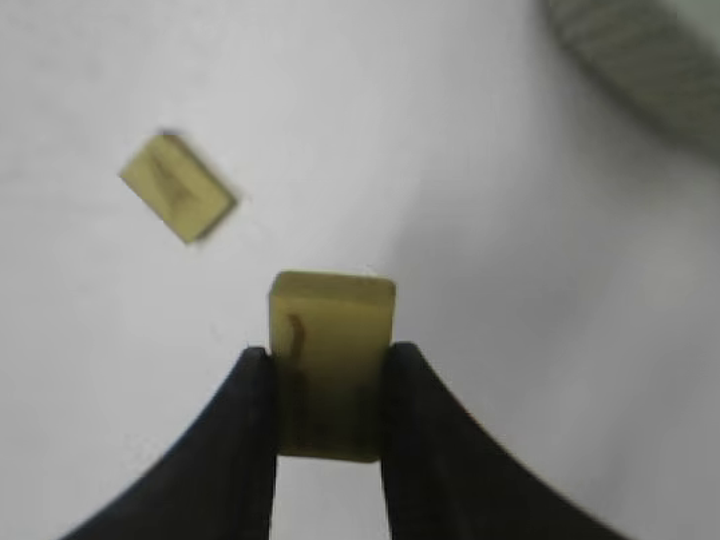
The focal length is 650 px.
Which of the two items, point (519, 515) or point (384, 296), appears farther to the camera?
point (384, 296)

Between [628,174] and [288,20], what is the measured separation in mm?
128

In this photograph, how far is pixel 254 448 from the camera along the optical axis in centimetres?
8.9

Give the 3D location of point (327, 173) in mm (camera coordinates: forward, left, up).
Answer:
(230, 12, 34)

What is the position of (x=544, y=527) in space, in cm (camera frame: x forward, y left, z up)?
(6.8, -1.9, -2.6)

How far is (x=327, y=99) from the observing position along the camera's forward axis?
225mm

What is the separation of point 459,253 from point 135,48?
0.434ft

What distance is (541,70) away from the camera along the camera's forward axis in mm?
225

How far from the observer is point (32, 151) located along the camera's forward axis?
0.227 m

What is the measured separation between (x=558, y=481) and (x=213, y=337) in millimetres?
139

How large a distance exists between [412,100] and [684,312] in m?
0.123

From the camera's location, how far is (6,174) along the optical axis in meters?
0.228

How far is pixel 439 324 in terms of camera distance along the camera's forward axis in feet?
0.789

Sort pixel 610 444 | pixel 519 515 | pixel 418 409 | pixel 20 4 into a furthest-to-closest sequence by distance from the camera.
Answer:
1. pixel 610 444
2. pixel 20 4
3. pixel 418 409
4. pixel 519 515

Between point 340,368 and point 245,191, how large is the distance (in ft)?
0.429

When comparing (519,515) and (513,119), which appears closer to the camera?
(519,515)

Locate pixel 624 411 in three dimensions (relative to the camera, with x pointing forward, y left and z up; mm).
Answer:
(247, -97, -52)

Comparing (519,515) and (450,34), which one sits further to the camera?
(450,34)

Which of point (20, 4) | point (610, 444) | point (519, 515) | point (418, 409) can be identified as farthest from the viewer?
point (610, 444)

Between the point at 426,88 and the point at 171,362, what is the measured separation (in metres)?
0.134

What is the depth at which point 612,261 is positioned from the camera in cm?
23.7

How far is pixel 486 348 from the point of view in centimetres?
24.2

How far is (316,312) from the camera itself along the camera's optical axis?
0.109m
